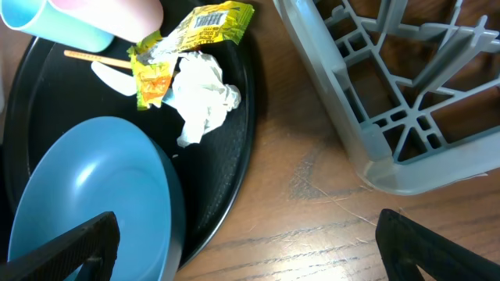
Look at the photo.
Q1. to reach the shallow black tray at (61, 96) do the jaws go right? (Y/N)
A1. N.

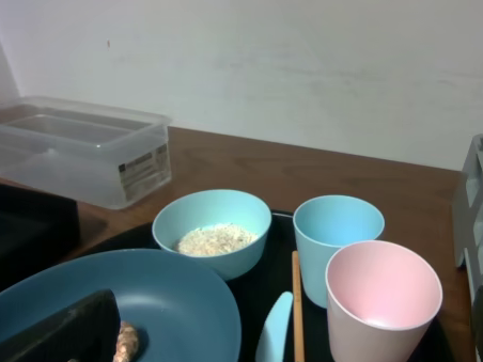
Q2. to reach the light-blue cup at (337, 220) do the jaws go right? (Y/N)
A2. Y.

